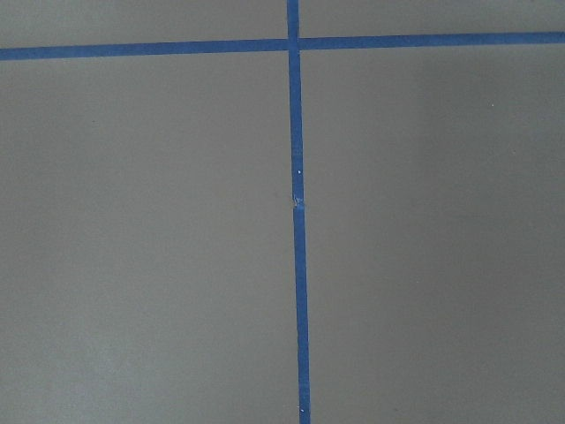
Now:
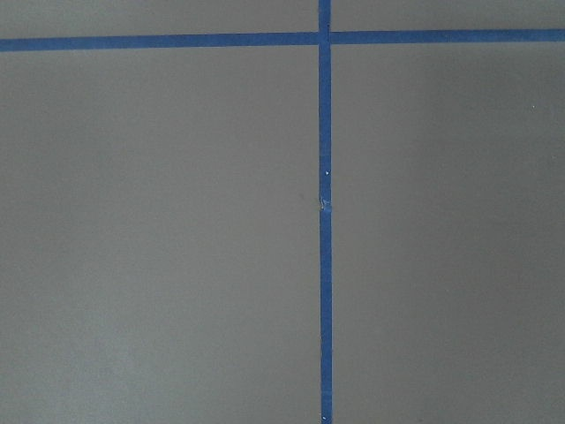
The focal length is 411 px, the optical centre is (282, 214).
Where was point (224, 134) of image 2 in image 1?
[200, 136]
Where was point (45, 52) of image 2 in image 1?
[26, 60]
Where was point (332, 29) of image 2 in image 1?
[300, 35]
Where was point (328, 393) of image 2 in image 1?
[306, 386]
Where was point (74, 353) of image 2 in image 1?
[55, 353]
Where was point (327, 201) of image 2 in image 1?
[300, 199]
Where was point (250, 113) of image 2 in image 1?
[224, 116]
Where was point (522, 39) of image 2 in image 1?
[479, 43]
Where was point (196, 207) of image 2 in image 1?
[173, 206]
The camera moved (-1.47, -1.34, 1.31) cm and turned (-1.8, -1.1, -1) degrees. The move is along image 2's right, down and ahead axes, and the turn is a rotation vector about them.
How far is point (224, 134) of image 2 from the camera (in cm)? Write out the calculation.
Match in image 1: (200, 136)
Lens distortion: small
Without the rotation = (200, 136) rotated by (1.8, 1.1, 1) degrees = (209, 121)
Shift in x = 209 - 224 = -15 px
Pixels from centre = 209 - 282 = -73 px
Depth = (focal length · move right - pixels from centre · move ahead) / shift = (411 · (-1.47) - (-73) · 1.31) / (-15) = (-604.17 - (-95.63)) / (-15) = -508.54 / (-15) = 33.9 cm
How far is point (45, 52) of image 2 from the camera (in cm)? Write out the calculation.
Match in image 1: (26, 60)
Lens distortion: small
Without the rotation = (26, 60) rotated by (1.8, 1.1, 1) degrees = (37, 43)
Shift in y = 43 - 52 = -9 px, too small to triangulate
Depth ≈ 33.4 cm
